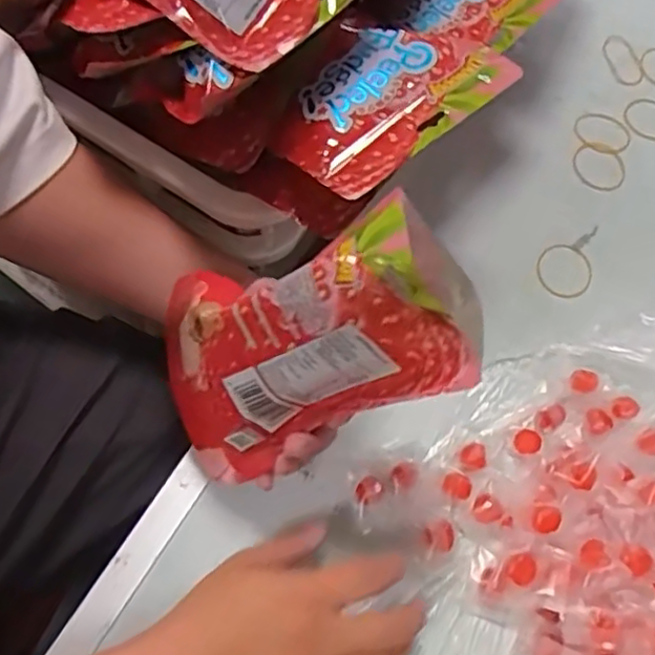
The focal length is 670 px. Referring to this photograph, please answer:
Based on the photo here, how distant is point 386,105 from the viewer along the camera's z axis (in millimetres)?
431

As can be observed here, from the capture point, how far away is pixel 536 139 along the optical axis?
62.7 centimetres

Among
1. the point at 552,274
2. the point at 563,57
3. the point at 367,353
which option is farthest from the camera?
the point at 563,57

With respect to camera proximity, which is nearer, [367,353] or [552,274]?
[367,353]

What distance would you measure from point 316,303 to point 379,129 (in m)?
0.139

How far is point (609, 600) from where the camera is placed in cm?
42.8

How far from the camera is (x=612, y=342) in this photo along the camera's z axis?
0.509 m

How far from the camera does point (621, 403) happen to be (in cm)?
50.8

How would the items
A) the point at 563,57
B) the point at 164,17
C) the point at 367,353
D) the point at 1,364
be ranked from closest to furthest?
the point at 367,353
the point at 164,17
the point at 1,364
the point at 563,57

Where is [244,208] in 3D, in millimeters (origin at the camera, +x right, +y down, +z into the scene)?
(-57, -82, 462)

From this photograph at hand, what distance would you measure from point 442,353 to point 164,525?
23.5cm

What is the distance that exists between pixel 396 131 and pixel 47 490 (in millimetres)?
346

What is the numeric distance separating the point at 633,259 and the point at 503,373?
0.161 metres

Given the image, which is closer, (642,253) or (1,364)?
(1,364)

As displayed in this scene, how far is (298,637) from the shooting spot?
0.367 m

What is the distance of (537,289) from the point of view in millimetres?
565

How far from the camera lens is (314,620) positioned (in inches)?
14.64

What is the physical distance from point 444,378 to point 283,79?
0.796 ft

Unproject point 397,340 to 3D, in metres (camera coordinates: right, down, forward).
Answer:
(0.037, 0.007, 0.357)

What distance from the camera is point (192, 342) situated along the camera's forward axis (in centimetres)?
41.2

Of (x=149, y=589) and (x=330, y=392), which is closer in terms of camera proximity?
(x=330, y=392)

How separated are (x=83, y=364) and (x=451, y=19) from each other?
0.381 meters

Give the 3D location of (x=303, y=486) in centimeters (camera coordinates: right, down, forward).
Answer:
(-1.7, 11.5, 48.5)
